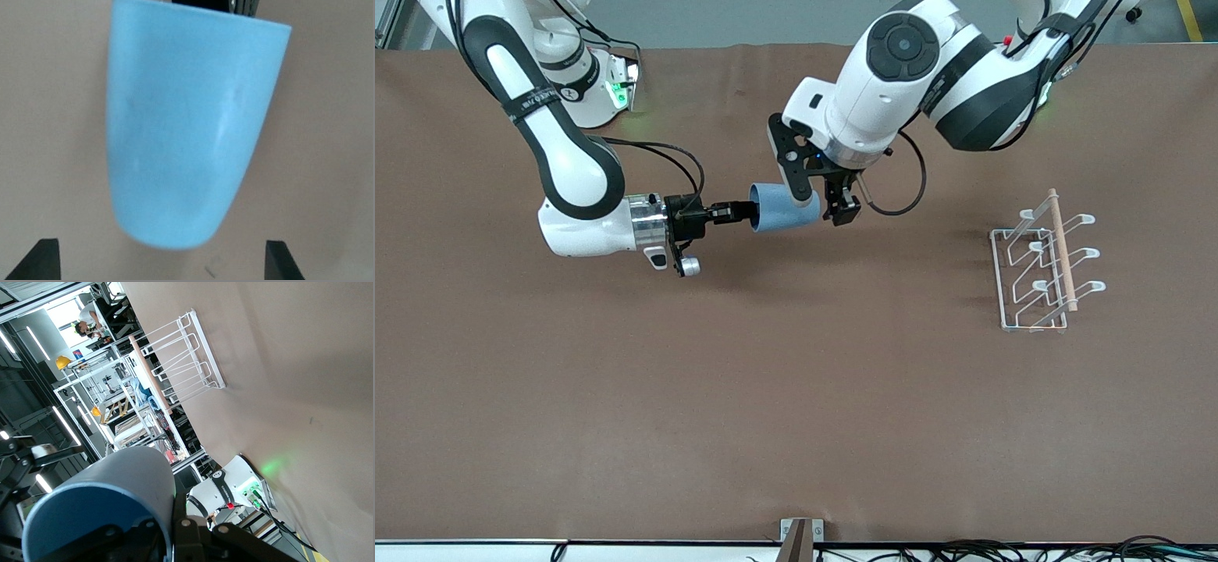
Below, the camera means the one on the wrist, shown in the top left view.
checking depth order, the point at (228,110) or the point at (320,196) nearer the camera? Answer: the point at (228,110)
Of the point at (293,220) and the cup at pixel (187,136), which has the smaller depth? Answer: the cup at pixel (187,136)
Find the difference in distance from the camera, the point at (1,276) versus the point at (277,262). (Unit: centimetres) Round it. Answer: approximately 32 cm
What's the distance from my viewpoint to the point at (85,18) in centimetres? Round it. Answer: approximately 46 cm
